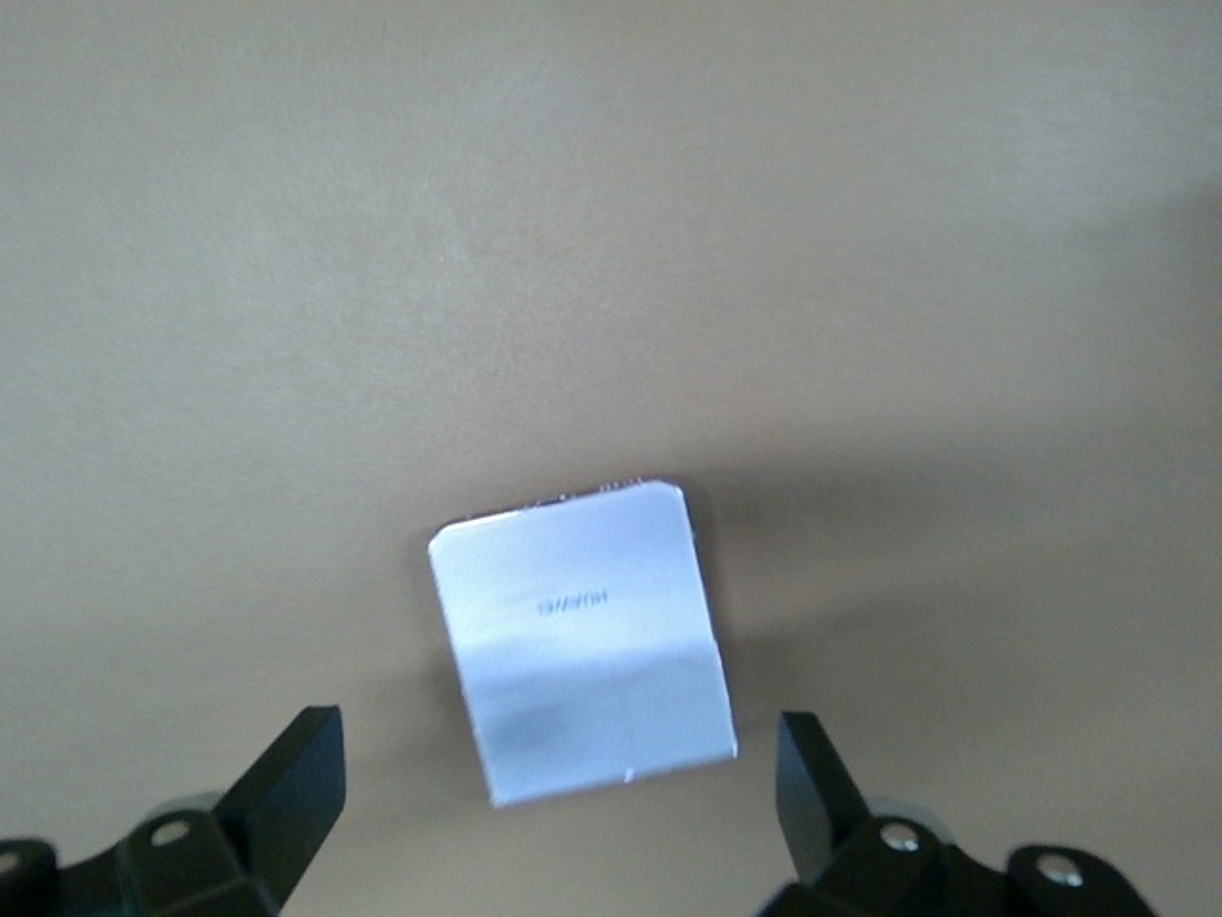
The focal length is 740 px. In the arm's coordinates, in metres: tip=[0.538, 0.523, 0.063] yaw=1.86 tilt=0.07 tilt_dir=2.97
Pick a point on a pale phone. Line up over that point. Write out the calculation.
Pale phone: pixel (585, 640)
Where the gripper would land: (571, 661)
Gap right in the image ≈ 0.004 m
Gap up in the image ≈ 0.006 m
Image right, in the arm's axes = (cos(yaw), sin(yaw)) = (cos(1.86), sin(1.86)) = (-0.285, 0.958)
Image up, in the arm's axes = (-sin(yaw), cos(yaw)) = (-0.958, -0.285)
Move = gap right · image right + gap up · image up = 0.004 · (-0.285, 0.958) + 0.006 · (-0.958, -0.285) = (-0.007, 0.002) m
New position = tip + move = (0.538, 0.523) + (-0.007, 0.002) = (0.531, 0.525) m
Length of the move = √((-0.007)² + 0.002²) = 0.007 m
Lined up before moving (within 0.02 m)? 0.007 < 0.02, so yes
